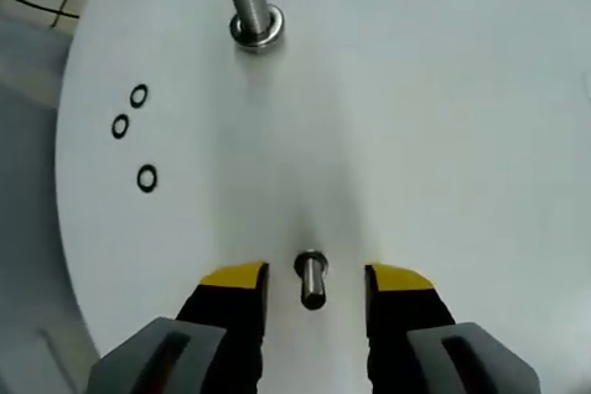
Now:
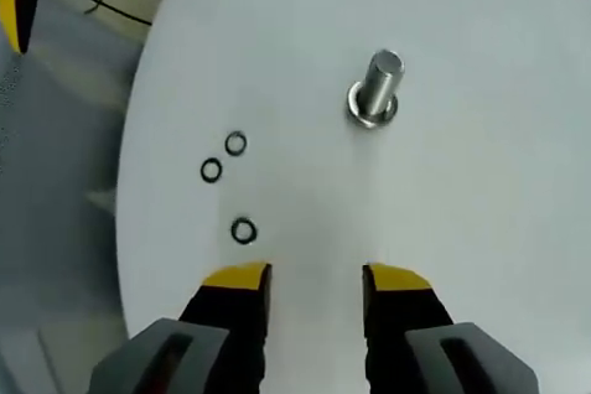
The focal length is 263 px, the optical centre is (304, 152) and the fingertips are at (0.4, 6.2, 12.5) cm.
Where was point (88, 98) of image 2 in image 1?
[39, 100]
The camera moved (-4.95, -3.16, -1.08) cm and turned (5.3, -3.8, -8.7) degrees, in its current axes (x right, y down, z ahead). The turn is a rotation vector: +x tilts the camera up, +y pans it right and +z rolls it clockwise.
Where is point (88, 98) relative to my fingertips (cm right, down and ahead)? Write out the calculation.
Same point in image 1: (39, 100)
Lens distortion: too large to triangulate
Estimated depth ≈ 17.7 cm
Right of the camera ≈ -19.8 cm
Down from the camera ≈ -4.9 cm
Offset = (right, down, depth) - fingertips = (-19.8, -4.9, 17.7) - (0.4, 6.2, 12.5) = (-20.2, -11.1, 5.2) cm
Is that point where the fingertips would close? no
